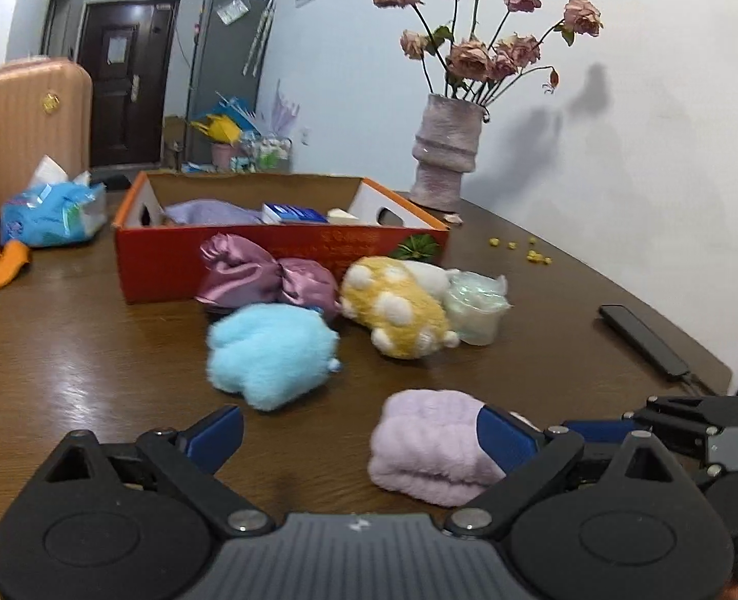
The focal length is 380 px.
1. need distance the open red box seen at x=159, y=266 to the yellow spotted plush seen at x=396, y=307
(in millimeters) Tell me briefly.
Best guess: 197 mm.
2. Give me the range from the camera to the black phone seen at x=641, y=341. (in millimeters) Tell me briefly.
397 mm from the camera.
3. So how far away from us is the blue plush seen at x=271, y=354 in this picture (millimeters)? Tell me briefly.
About 224 mm from the camera.
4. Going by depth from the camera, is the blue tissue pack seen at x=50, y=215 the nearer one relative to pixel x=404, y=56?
Yep
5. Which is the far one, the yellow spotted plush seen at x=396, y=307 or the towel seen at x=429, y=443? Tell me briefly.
The yellow spotted plush lies farther out.
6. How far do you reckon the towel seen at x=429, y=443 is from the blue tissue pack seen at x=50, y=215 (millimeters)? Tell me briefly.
Roughly 460 mm.
